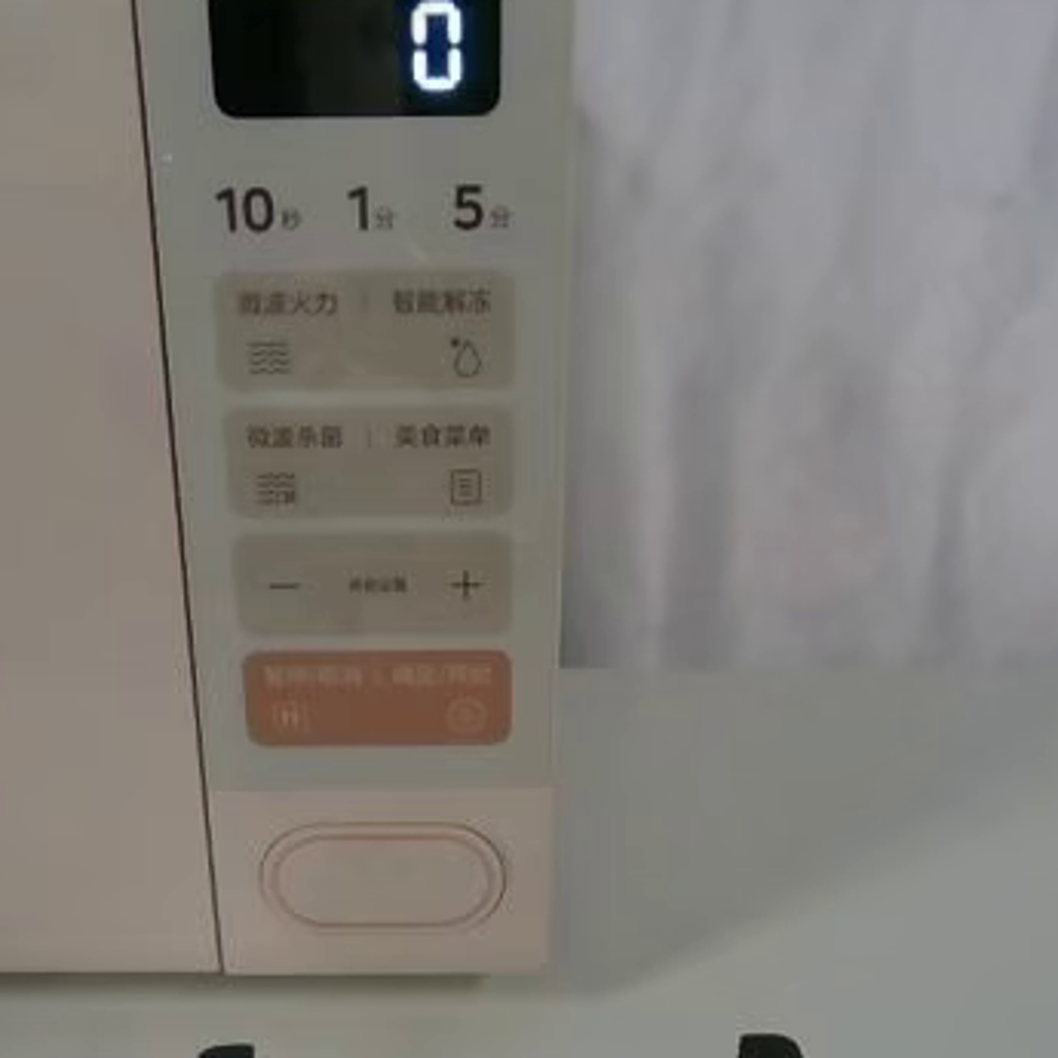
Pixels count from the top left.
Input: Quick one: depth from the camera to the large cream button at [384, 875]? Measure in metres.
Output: Roughly 0.285 metres
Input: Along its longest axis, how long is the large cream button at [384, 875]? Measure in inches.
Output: Roughly 2.2 inches
